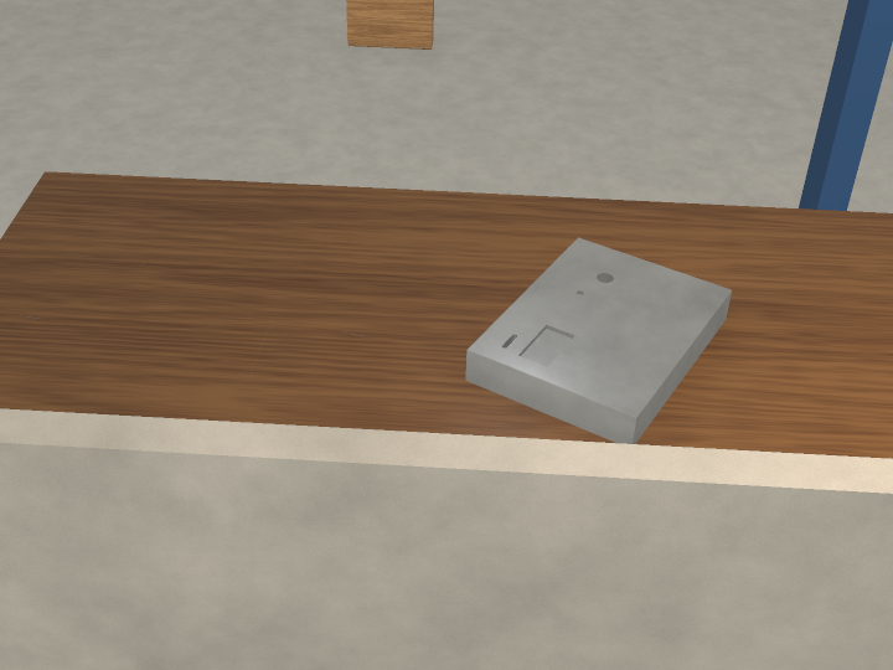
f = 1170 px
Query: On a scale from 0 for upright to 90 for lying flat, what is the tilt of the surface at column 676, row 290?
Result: 90 degrees
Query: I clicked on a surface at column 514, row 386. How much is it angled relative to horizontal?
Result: 90 degrees
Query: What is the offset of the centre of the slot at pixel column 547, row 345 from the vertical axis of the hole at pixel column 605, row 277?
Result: 12.3 cm
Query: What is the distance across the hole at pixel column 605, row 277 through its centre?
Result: 1.6 cm
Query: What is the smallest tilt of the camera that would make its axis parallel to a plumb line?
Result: 52 degrees
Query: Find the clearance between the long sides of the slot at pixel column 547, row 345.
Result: 2.9 cm
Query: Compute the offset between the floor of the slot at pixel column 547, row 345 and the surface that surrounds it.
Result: 0.4 cm
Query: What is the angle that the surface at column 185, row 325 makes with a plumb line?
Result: 90 degrees
